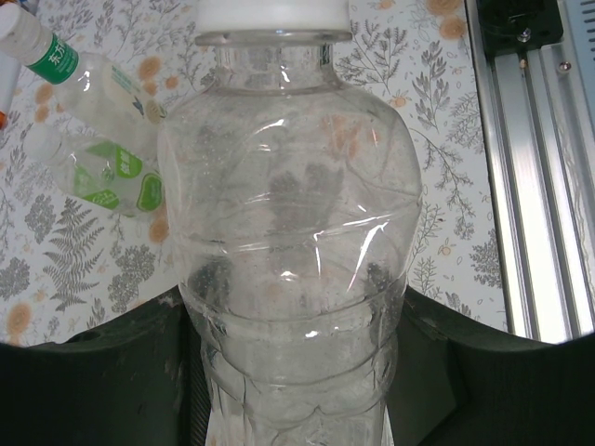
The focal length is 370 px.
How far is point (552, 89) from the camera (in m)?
0.35
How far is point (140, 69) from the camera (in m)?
0.54
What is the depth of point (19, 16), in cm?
29.9
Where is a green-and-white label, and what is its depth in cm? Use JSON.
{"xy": [59, 64], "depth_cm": 33.3}
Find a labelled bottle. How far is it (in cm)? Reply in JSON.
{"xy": [94, 90], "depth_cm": 36.4}
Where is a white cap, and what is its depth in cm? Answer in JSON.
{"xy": [42, 143], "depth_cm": 31.4}
